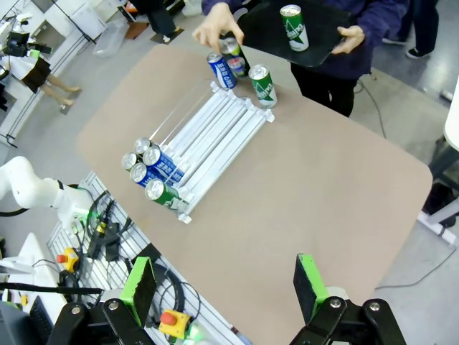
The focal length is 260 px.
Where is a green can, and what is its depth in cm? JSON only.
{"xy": [259, 73], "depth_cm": 62.4}
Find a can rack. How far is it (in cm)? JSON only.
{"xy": [208, 136], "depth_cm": 75.8}
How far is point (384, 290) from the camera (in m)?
1.178
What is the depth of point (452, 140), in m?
0.526
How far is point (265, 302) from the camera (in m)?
0.557
